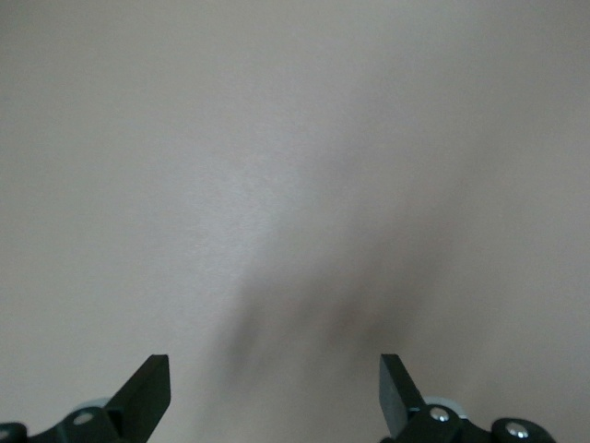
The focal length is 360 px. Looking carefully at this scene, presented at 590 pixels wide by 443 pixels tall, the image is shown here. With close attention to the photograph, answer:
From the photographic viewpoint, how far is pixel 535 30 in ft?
0.851

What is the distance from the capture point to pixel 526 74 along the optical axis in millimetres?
258

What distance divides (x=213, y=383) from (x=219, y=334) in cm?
3.4

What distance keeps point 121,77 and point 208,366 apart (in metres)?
0.215

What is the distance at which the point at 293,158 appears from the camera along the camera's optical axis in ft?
0.834

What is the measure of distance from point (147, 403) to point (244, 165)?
0.543 ft

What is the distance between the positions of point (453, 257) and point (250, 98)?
0.605 feet

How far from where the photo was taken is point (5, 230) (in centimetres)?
25.0

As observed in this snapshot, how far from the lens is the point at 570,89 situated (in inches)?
10.17

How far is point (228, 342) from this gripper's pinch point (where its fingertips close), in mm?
96

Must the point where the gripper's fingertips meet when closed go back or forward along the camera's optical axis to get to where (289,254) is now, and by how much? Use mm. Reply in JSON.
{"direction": "forward", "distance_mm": 88}

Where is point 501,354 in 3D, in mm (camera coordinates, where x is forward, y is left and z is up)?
(253, -146, -92)

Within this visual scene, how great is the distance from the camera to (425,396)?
25.0 cm

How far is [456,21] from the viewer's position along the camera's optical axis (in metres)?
0.259

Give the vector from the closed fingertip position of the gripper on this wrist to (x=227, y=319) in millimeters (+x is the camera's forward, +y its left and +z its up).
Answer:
(86, 39, -4)

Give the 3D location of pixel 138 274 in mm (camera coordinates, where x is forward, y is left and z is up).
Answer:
(250, 112, -35)

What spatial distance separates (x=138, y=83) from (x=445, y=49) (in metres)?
0.223

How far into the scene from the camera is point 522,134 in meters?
0.257

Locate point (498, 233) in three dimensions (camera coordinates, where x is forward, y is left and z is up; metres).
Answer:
(0.255, -0.144, -0.005)

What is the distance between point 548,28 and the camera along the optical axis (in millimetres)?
259

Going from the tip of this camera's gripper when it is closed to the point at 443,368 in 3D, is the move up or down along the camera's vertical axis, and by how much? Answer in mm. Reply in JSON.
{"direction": "down", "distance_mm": 39}

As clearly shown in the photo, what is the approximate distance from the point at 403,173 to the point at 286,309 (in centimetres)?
12.7
